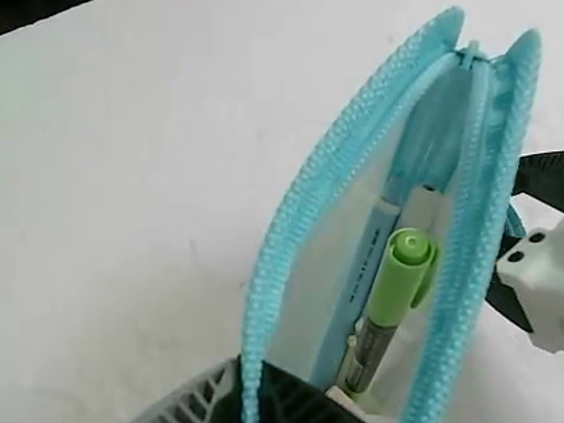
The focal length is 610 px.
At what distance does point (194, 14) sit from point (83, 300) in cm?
17.9

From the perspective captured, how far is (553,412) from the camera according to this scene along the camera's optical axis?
267 mm

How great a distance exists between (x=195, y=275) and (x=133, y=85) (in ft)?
0.40

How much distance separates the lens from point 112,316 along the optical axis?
0.32 meters

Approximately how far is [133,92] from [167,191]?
2.62 inches

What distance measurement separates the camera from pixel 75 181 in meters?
0.34

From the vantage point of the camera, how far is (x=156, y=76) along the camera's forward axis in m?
0.36

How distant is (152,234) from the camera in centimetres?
32.8

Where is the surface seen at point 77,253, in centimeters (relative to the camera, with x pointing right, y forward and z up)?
(-11.0, 32.9, -2.3)

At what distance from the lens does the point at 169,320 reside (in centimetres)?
31.0

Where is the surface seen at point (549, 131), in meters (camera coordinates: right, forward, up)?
(0.136, 0.320, 0.040)

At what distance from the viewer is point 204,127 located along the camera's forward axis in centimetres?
34.5

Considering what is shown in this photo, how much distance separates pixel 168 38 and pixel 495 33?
18.4 cm

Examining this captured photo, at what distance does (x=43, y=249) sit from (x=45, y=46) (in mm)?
129

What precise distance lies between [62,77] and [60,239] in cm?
10.1

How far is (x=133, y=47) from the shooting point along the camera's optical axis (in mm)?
368

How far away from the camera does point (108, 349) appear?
309 millimetres

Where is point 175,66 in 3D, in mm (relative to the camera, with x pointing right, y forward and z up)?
(-62, 360, 84)
